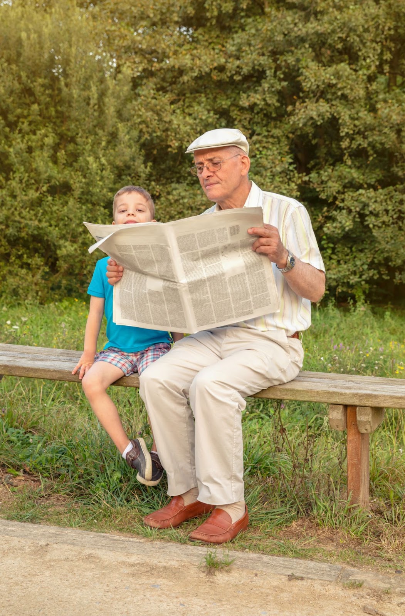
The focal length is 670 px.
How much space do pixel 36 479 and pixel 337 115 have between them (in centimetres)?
816

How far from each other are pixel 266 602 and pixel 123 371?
1293 mm

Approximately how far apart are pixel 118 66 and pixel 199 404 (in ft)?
31.3

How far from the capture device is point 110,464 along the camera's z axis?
344cm

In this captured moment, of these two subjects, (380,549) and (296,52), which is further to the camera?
(296,52)

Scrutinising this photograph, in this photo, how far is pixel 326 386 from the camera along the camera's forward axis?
296 centimetres

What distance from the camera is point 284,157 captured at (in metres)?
10.7

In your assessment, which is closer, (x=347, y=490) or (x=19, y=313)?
(x=347, y=490)

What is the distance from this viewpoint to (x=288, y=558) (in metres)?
2.68

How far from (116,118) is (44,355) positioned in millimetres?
7360

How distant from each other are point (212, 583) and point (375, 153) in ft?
33.7

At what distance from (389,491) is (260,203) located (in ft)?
4.96

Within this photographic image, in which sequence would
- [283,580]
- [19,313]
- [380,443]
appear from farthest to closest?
[19,313]
[380,443]
[283,580]

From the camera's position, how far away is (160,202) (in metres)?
10.9

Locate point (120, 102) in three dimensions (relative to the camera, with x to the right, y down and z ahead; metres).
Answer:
(-1.25, -3.11, 10.17)

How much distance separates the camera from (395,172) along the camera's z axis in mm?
10883

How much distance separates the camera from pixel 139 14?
10758 millimetres

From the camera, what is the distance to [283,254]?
2812 mm

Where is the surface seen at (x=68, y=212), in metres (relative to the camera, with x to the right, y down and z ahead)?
(-1.91, -1.36, 9.59)

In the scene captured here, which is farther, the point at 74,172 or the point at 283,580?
the point at 74,172

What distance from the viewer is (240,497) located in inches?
112

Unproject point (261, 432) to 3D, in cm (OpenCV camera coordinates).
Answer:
(36, 76, 407)

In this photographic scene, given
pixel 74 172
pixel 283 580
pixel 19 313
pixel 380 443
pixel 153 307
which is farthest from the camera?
pixel 74 172
